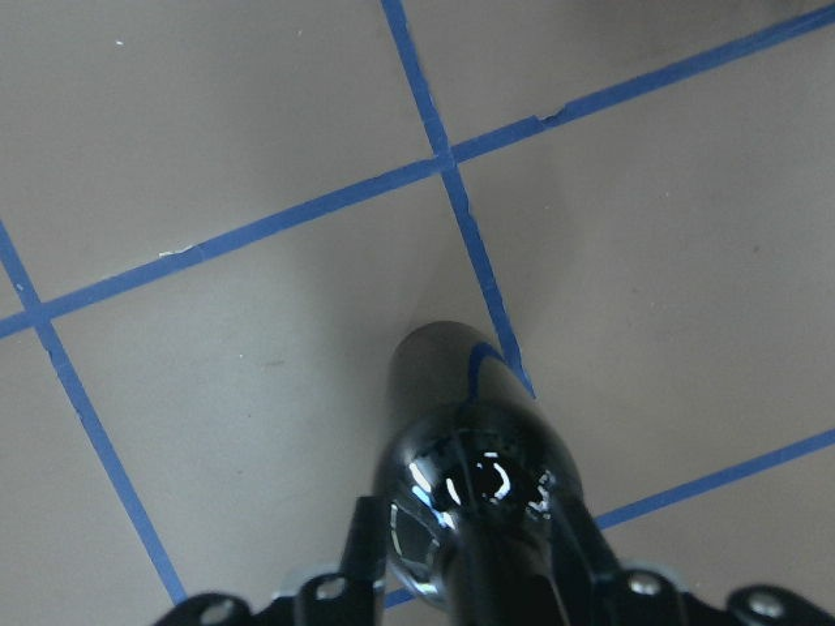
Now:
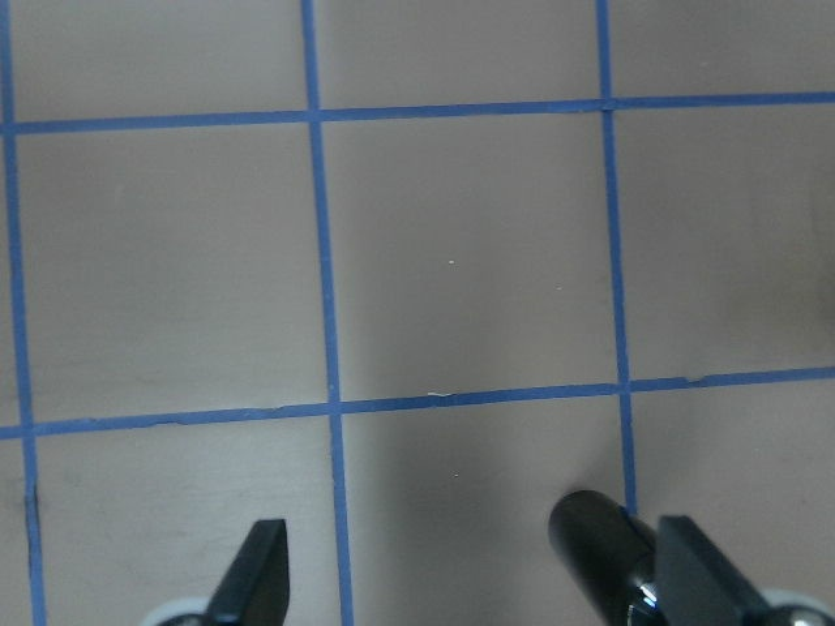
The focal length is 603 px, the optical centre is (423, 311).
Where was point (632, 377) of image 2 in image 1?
[453, 140]
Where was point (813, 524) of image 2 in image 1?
[776, 277]
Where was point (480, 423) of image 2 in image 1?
[250, 274]
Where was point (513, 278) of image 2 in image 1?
[221, 40]
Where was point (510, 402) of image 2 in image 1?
[283, 231]
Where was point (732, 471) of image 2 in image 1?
[639, 235]
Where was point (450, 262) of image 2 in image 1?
[117, 45]
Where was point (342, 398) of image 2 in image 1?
[41, 298]
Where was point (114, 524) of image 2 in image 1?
out of view
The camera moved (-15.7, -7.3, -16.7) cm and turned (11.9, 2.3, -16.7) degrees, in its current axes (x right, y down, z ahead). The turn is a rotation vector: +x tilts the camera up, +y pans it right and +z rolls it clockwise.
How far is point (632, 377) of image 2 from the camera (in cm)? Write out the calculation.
Match in image 1: (453, 140)
Lens distortion: small
With the camera's turn undone = (453, 140) rotated by (-11.9, -2.3, 16.7) degrees = (457, 280)
Parallax in x = 457 − 632 = -175 px
Pixels from centre = 457 − 423 = 34 px
Depth = (focal length × move right − pixels from centre × move ahead) ÷ parallax = (603 × (-15.7) − 34 × (-16.7)) ÷ (-175) = (-9467.1 − (-567.8)) ÷ (-175) = -8899.3 ÷ (-175) = 50.9 cm
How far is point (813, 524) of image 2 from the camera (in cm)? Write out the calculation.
Match in image 1: (776, 277)
Lens distortion: small
With the camera's turn undone = (776, 277) rotated by (-11.9, -2.3, 16.7) degrees = (730, 501)
Parallax in x = 730 − 813 = -83 px
Pixels from centre = 730 − 423 = 307 px
Depth = (focal length × move right − pixels from centre × move ahead) ÷ parallax = (603 × (-15.7) − 307 × (-16.7)) ÷ (-83) = (-9467.1 − (-5126.9)) ÷ (-83) = -4340.2 ÷ (-83) = 52.3 cm
